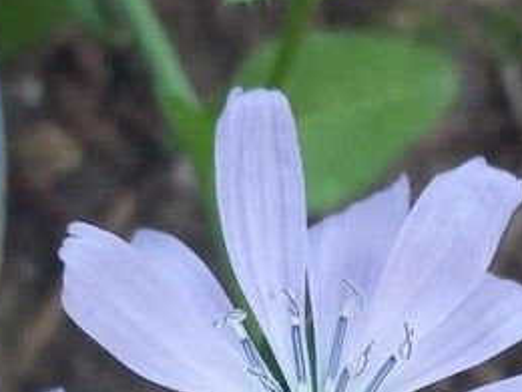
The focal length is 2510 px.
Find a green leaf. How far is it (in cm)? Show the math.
Position in the image: (358, 105)
Endpoints: (300, 137), (448, 59)
Size in pixels = √((448 - 300)² + (137 - 59)²) = 167 px
Real size ≈ 1.2 cm
Depth = focal length · real size / size in pixels = 2510 · 1.2 / 167 = 18.0 cm
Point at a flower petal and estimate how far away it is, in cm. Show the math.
Position in the image: (264, 208)
Endpoints: (251, 91), (290, 378)
Size in pixels = √((290 - 251)² + (378 - 91)²) = 290 px
Real size ≈ 1.6 cm
Depth = focal length · real size / size in pixels = 2510 · 1.6 / 290 = 13.8 cm
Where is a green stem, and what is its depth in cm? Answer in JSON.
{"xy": [296, 23], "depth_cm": 15.2}
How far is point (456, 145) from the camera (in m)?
0.204
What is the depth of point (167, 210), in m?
0.198
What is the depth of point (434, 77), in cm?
18.1
